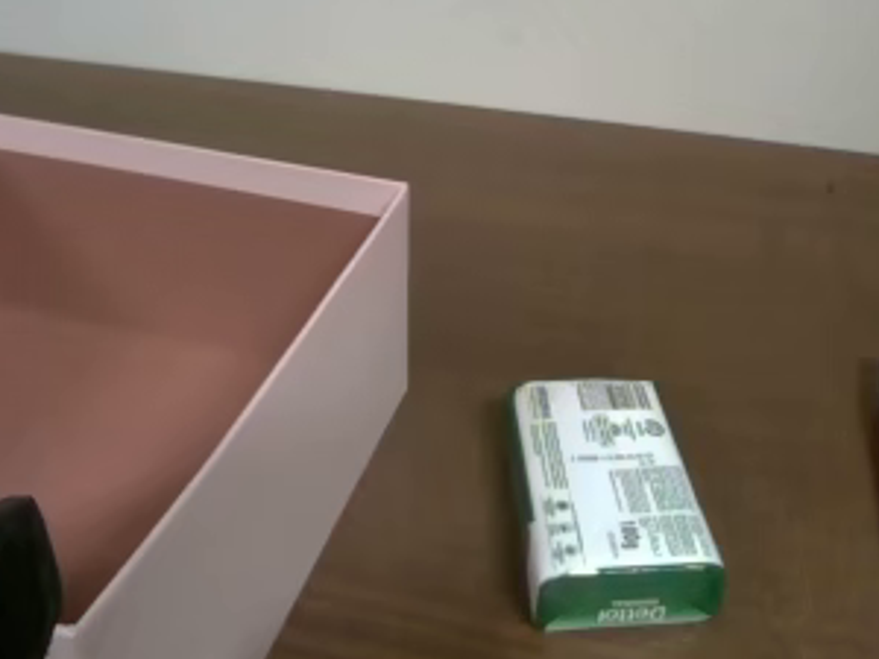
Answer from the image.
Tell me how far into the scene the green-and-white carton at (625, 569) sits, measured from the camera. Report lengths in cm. ~27.4 centimeters
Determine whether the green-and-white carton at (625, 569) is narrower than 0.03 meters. no
